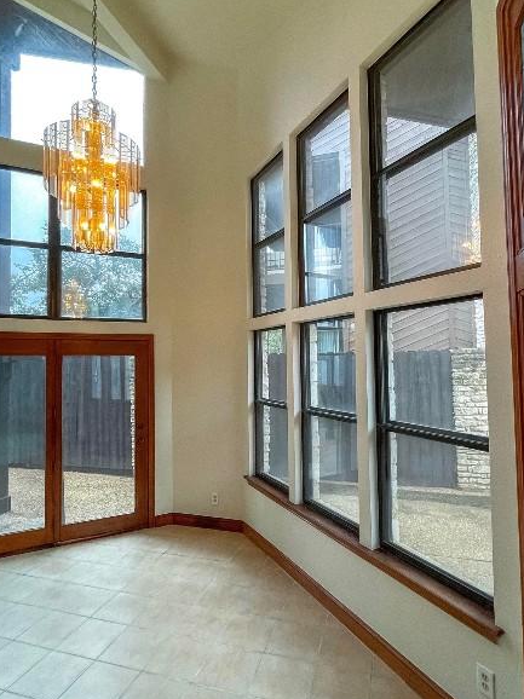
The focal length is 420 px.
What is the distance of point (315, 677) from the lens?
7.57 ft

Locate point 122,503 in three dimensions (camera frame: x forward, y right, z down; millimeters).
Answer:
(4530, -1461, 1620)

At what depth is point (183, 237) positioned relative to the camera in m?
4.73

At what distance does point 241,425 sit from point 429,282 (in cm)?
276

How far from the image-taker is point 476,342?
209 centimetres

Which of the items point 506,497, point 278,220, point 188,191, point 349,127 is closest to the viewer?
point 506,497

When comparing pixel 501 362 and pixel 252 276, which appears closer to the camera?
pixel 501 362

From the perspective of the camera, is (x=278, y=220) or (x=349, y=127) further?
(x=278, y=220)

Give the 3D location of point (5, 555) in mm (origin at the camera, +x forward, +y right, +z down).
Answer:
(3950, -2330, 1872)

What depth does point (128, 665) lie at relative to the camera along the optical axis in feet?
8.02

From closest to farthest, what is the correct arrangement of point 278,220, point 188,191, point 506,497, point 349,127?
point 506,497, point 349,127, point 278,220, point 188,191

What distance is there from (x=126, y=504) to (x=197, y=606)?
179 cm

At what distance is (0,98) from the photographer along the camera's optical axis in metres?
4.07

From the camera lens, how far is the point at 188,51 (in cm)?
440

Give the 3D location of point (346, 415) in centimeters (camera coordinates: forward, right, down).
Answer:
(298, 60, 46)

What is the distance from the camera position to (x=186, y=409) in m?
4.69

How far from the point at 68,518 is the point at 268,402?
90.1 inches

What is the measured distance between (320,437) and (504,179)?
7.33 ft

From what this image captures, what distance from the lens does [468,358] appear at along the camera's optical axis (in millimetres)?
2121

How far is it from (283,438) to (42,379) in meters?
2.41

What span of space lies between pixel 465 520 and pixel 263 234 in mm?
3131

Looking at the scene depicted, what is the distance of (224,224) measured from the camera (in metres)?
4.53

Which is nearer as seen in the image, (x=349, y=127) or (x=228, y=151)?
(x=349, y=127)
